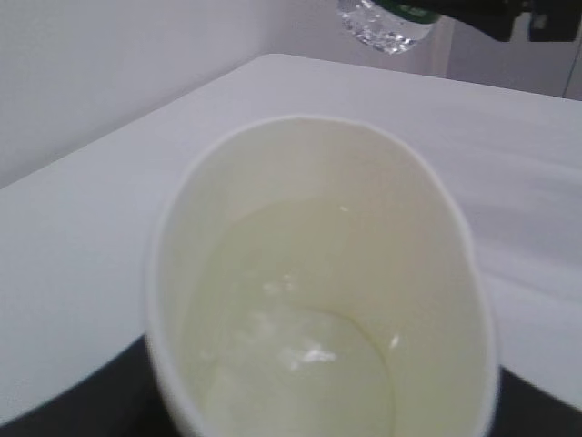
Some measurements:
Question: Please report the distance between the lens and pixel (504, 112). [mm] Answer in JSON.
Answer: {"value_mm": 487}

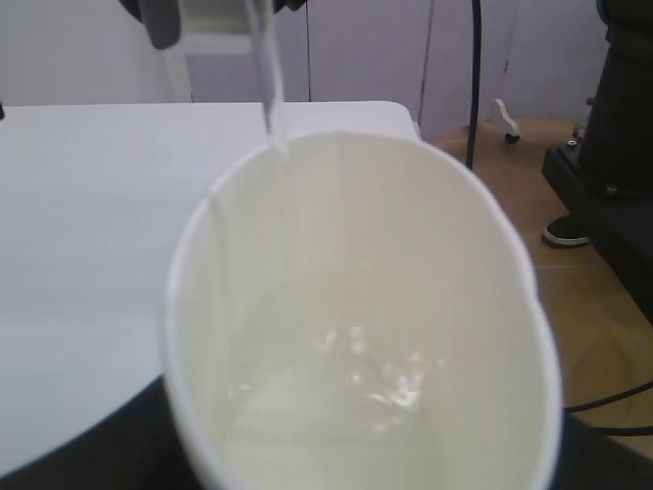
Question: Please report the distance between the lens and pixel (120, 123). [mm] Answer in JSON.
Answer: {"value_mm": 503}

